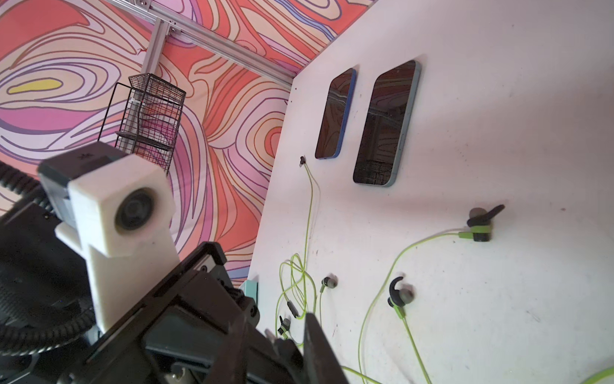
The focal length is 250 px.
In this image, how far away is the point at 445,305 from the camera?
233 mm

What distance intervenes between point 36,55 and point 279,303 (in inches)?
29.59

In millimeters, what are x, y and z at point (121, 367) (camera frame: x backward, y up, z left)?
(-107, -76, 86)

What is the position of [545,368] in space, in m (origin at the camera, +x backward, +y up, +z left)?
(-0.176, -0.101, -0.145)

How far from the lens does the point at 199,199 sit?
0.665 m

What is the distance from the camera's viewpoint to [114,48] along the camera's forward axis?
0.565 metres

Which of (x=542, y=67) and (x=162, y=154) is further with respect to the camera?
(x=162, y=154)

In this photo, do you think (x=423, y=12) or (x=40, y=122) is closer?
(x=423, y=12)

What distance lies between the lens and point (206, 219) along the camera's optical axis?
0.672 meters

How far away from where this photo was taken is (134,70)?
58.6 centimetres

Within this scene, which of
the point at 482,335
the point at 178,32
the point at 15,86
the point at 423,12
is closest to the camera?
the point at 482,335

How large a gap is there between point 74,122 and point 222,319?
682mm

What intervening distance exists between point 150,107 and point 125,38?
0.609ft

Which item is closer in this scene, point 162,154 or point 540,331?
point 540,331

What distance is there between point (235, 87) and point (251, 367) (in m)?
0.727

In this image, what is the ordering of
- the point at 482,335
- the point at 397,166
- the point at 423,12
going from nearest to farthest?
the point at 482,335, the point at 397,166, the point at 423,12

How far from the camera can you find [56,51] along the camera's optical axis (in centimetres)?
50.9

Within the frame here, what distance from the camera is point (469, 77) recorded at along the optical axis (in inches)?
10.48

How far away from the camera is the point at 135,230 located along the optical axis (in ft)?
0.334

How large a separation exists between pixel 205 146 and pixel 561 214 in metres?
0.679

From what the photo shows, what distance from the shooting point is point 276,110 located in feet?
2.523

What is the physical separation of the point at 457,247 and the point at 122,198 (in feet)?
0.829

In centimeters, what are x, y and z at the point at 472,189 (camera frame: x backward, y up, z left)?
(-23.8, 0.3, -14.2)
